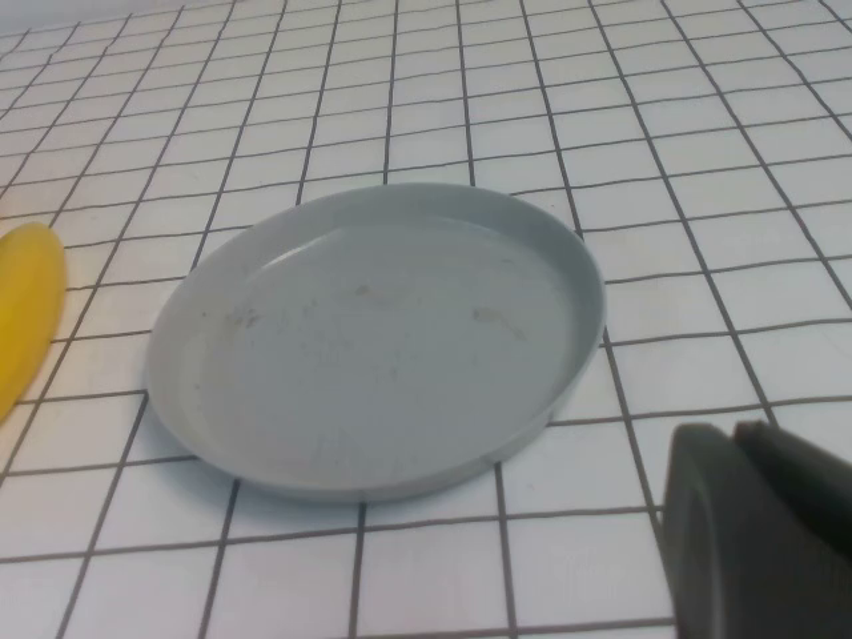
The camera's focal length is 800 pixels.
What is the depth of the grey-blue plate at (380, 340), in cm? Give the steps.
Physical size ≈ 18.3 cm
Edges: (148, 352), (600, 334)
Size in the image = √((600 − 148)² + (352 − 334)²) = 452 px
Distance from the camera = focal length × physical size ÷ size in the image = 800 × 18.3 ÷ 452 = 32.4 cm
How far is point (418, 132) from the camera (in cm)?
47.2
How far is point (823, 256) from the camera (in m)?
0.352
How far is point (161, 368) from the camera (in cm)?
32.7
